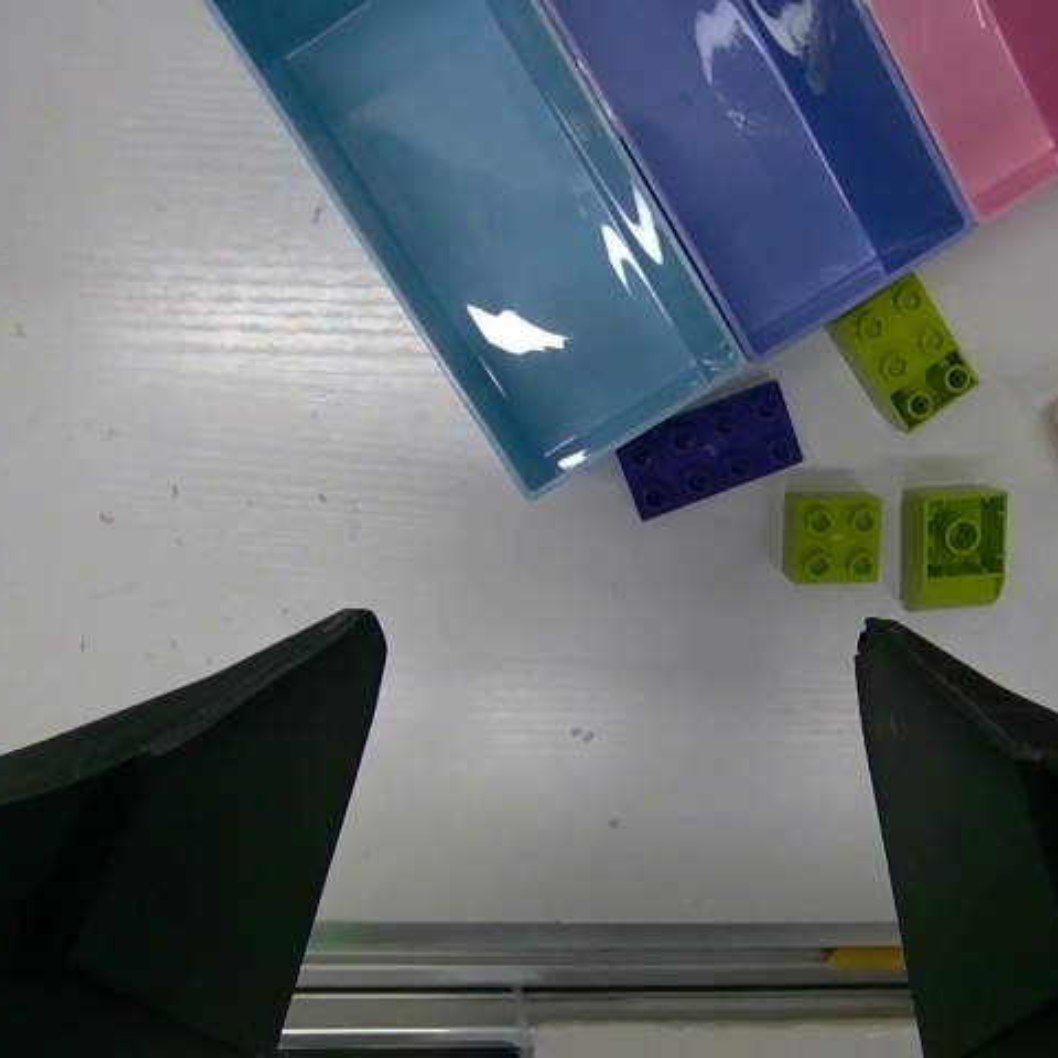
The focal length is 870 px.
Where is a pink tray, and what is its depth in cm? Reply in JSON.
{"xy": [1028, 87], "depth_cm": 30.0}
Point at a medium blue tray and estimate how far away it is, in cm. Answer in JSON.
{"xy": [450, 126], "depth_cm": 28.8}
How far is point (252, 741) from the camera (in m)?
0.10
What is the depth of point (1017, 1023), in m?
0.08
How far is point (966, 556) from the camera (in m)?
0.32
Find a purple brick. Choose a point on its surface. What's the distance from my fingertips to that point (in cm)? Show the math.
Where the fingertips would meet: at (608, 634), depth ≈ 14.9 cm
Purple brick: at (728, 441), depth ≈ 31.0 cm
Ahead = object depth - fingertip depth = 31.0 - 14.9 = 16.1 cm
Right of the fingertips ≈ 3.6 cm
Down from the fingertips ≈ -5.1 cm
Distance = sqrt(ahead^2 + right^2 + down^2) = sqrt(16.1^2 + 3.6^2 + (-5.1)^2) = 17.3 cm
